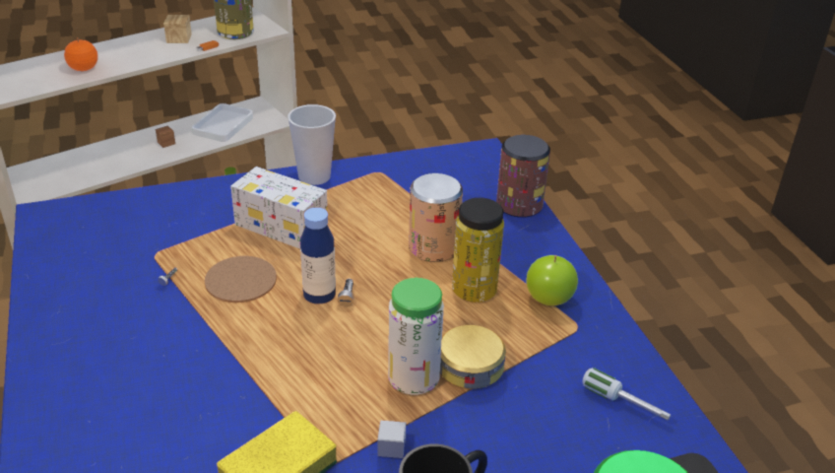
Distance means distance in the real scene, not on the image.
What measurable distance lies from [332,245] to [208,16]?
2.54 meters

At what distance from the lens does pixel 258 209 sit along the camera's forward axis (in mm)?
1323

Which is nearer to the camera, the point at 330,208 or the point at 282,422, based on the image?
the point at 282,422

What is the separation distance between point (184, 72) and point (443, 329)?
2.18m

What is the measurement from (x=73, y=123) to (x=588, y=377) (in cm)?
217.4

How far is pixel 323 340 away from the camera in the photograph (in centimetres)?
117.1

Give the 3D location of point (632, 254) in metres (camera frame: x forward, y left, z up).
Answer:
(2.338, -0.556, -0.047)

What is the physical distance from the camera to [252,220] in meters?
1.34

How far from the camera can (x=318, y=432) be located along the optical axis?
100.6cm

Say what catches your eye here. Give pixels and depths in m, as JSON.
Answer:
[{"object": "can", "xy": [433, 217], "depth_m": 1.257}, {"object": "box", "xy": [275, 204], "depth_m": 1.300}]

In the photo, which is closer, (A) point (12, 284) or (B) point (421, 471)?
(B) point (421, 471)

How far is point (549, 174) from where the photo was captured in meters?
2.64

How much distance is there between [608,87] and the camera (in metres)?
3.10

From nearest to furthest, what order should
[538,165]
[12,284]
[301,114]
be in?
[12,284] → [538,165] → [301,114]

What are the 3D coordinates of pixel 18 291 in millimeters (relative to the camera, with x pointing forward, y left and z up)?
(1235, 545, -75)

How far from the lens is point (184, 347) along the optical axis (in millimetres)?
1157

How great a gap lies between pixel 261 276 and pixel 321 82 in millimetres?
1891

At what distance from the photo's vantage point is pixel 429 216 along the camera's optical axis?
125.7cm
